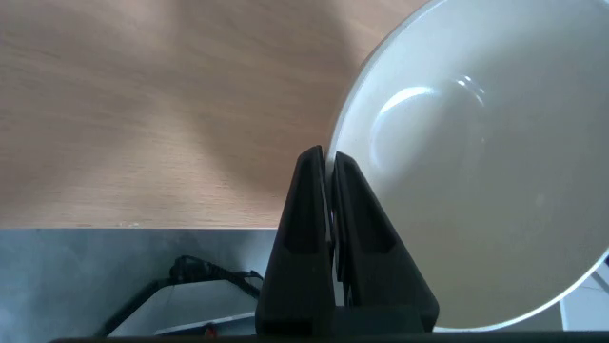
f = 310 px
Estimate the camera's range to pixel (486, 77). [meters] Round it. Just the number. 0.16
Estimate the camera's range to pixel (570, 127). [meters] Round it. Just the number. 0.16
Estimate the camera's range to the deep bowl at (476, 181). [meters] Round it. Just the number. 0.18
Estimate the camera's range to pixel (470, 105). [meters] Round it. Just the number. 0.17
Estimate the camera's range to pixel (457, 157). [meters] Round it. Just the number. 0.18
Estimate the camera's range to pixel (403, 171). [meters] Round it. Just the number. 0.17
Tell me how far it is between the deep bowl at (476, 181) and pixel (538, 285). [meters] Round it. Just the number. 0.06
